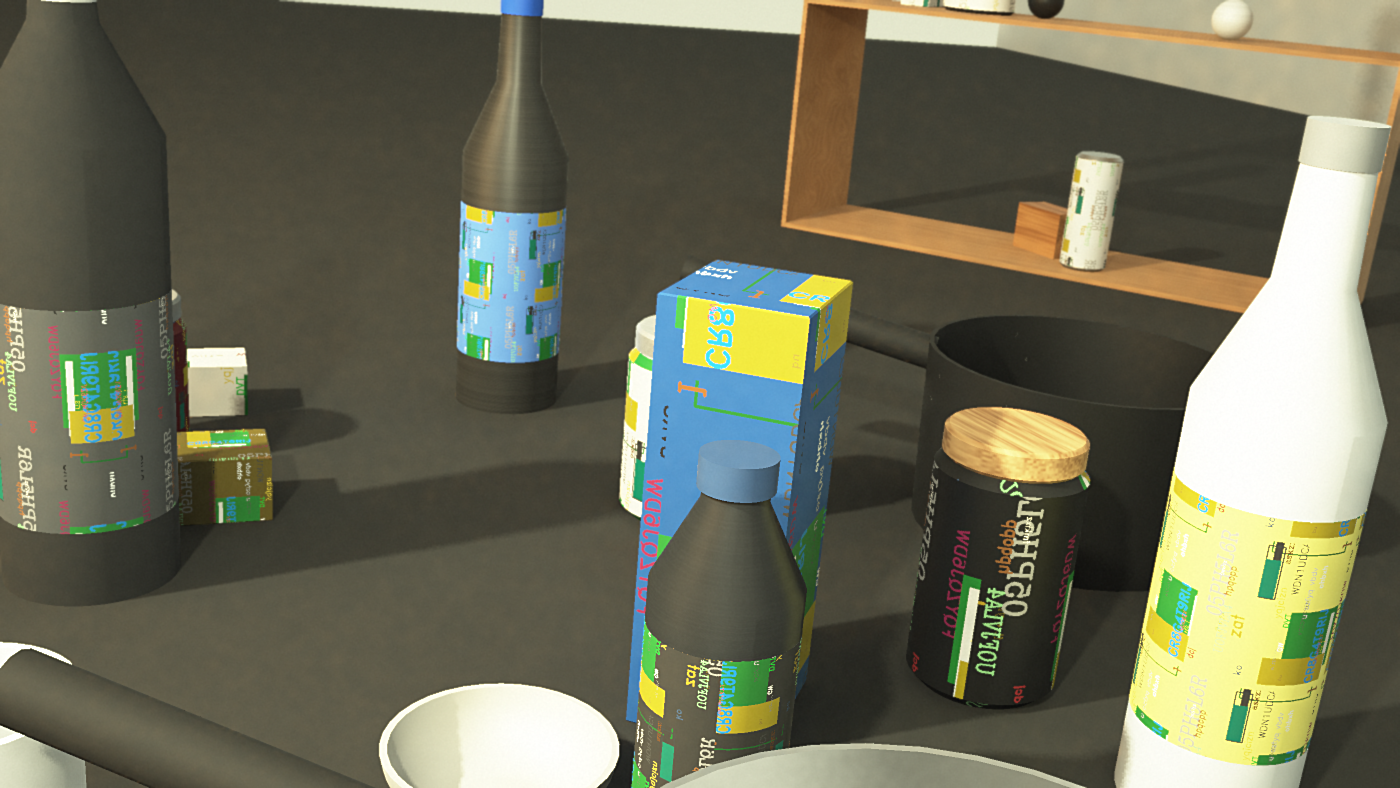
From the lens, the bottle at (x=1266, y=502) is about 56.1 cm away.
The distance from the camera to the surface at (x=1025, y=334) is 99.2 cm.
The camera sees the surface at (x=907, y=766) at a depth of 44.4 cm.
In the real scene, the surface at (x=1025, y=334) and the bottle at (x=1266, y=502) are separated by 43.9 cm, point to point.
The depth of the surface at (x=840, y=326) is 64.0 cm.
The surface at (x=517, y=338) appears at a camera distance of 103.6 cm.
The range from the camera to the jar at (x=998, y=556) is 67.0 cm.
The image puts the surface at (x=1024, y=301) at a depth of 152.9 cm.
